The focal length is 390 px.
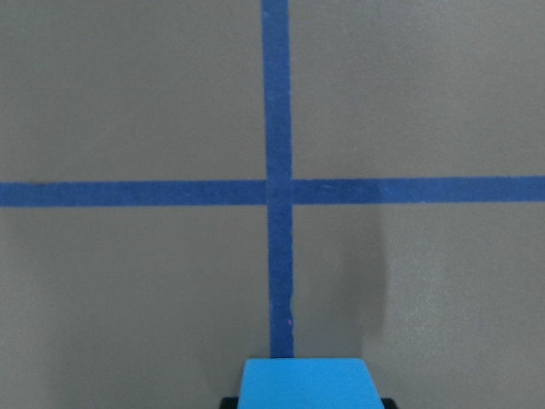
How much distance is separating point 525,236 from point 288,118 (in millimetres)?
105

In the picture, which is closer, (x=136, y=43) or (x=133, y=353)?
(x=136, y=43)

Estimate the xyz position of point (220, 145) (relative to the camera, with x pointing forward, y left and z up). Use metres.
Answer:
(0.153, 0.020, 0.022)

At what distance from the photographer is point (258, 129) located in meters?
0.152

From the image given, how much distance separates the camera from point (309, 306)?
163 millimetres

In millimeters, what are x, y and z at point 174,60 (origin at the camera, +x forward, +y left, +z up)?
(148, 37, 54)

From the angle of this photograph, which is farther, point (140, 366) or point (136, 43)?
point (140, 366)

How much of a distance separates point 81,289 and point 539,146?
19.2 cm

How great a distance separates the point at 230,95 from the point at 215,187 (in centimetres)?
3.6

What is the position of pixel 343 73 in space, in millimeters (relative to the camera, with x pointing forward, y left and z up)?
(148, -27, 49)

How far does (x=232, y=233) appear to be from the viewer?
15.9cm

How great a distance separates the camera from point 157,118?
0.152 metres

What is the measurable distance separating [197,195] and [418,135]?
89 mm

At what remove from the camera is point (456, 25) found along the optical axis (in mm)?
144

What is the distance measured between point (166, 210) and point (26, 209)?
0.057 metres

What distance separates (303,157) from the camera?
6.02 inches

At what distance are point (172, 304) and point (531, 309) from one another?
14.8 cm

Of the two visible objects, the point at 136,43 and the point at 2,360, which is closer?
the point at 136,43

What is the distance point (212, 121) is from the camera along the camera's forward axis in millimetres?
152

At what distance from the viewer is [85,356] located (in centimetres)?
16.9

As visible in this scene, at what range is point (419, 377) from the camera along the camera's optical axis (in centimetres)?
16.6
